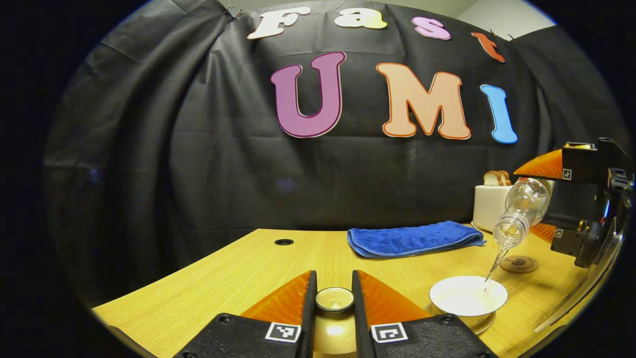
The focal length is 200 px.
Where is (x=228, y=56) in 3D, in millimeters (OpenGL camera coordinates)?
(-361, 541, -587)

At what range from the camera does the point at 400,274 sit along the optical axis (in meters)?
0.292

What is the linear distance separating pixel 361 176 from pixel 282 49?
2.099ft

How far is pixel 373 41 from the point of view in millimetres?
589

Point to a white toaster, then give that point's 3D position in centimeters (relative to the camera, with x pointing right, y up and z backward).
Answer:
(490, 204), at (50.1, -8.0, -42.0)

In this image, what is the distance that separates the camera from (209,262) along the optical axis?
327 millimetres

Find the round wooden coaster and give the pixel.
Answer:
[518,264]

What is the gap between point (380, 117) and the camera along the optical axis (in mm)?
589

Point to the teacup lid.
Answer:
(334, 299)

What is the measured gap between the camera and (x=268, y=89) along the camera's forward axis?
640mm

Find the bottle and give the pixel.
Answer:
[518,213]

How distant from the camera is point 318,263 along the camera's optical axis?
36.9 cm

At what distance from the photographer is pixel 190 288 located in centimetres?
21.1

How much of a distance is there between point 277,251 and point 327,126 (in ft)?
1.367

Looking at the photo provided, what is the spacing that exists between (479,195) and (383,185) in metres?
0.338

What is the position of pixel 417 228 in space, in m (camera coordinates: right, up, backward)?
(0.273, -0.156, -0.488)

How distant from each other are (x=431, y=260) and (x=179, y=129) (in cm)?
74.5

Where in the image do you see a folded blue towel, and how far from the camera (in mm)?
[414, 238], 411 mm

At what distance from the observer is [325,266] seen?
35.5 centimetres

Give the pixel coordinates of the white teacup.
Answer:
[468,295]
